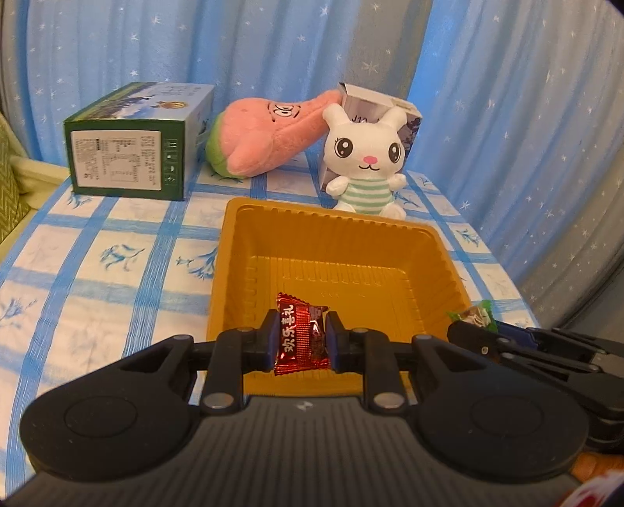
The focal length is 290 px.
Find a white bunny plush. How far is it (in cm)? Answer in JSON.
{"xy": [367, 153], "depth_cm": 38.6}
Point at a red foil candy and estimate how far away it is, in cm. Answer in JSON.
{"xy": [302, 349], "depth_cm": 14.3}
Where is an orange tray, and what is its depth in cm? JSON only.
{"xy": [389, 275], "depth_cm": 38.0}
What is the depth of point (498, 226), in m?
0.723
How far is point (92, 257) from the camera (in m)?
0.289
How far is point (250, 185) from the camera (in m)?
0.482
